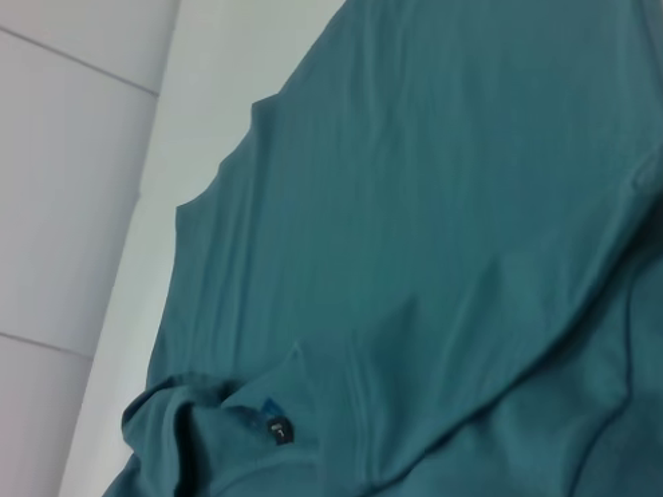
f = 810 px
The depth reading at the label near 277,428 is 40.7 centimetres.
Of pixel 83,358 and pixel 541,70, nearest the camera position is pixel 541,70.
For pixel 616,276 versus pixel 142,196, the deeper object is pixel 142,196.
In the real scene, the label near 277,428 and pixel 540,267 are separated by 18.3 centimetres, point to point.
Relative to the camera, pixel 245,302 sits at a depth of 53.9 centimetres.
